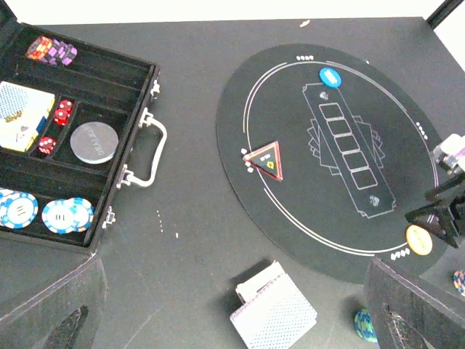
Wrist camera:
would 200 mm of forward travel leave the gripper short of the black case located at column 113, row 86 Answer: yes
Gripper needs to face the black case. What's the shift across and up/down, in mm? Answer: Along its own axes, the gripper should go toward the black case by 182 mm to the left and 10 mm up.
Which way must you shift to be aligned with the red triangle marker: left or right? Answer: In this image, the red triangle marker sits on the gripper's right.
